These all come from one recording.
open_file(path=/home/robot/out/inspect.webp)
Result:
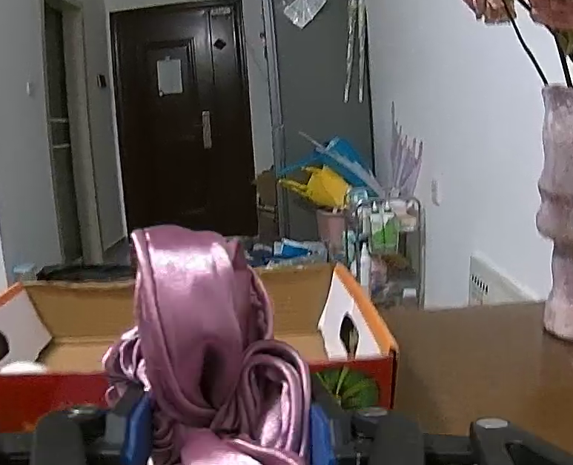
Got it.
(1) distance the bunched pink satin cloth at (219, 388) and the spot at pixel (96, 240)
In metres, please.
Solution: 4.15 m
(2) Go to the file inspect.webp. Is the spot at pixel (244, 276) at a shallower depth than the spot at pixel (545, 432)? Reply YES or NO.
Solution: YES
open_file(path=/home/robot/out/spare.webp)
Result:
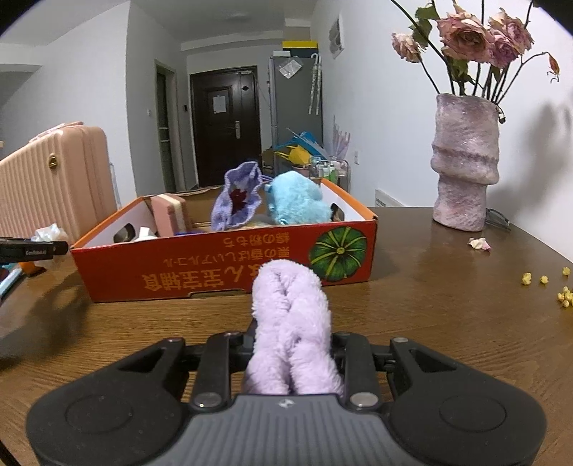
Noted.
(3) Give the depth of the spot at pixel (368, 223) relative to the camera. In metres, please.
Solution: 0.24 m
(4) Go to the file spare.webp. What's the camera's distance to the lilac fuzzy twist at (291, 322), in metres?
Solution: 0.10 m
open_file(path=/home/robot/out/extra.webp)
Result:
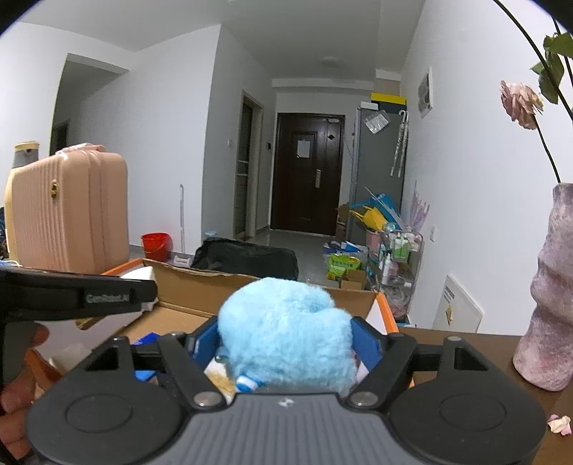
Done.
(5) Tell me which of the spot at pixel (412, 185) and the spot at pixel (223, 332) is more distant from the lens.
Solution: The spot at pixel (412, 185)
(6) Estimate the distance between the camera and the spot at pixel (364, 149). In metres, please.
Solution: 2.50 m
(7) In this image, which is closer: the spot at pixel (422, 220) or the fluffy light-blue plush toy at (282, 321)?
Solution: The fluffy light-blue plush toy at (282, 321)
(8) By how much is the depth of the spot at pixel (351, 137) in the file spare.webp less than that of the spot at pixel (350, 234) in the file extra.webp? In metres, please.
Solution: 1.06 m
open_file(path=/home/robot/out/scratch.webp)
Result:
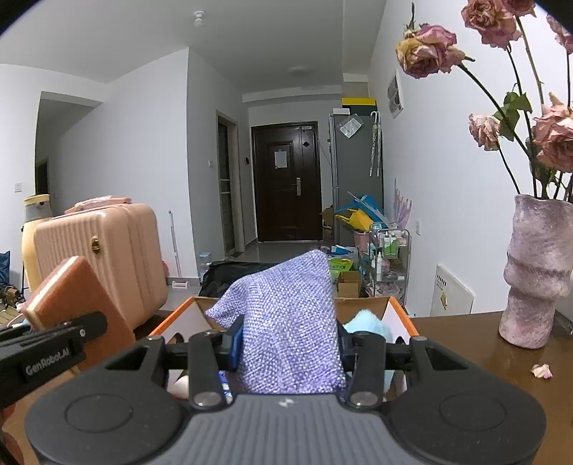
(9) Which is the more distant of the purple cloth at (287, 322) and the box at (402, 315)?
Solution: The box
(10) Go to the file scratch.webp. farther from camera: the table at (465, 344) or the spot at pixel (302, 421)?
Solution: The table at (465, 344)
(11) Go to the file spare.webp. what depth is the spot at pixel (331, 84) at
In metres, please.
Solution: 2.03 m
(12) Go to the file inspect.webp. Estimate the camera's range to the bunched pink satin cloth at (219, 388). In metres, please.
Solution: 0.12 m
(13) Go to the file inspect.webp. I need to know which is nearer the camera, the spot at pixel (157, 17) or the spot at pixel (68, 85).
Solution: The spot at pixel (68, 85)
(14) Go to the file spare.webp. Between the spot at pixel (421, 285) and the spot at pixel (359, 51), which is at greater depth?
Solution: The spot at pixel (359, 51)
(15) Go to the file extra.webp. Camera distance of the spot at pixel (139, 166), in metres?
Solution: 2.63 m
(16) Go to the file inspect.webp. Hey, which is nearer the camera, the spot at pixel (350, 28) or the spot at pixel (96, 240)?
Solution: The spot at pixel (350, 28)
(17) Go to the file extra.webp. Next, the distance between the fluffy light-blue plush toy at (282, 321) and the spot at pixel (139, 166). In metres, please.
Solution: 3.23 m
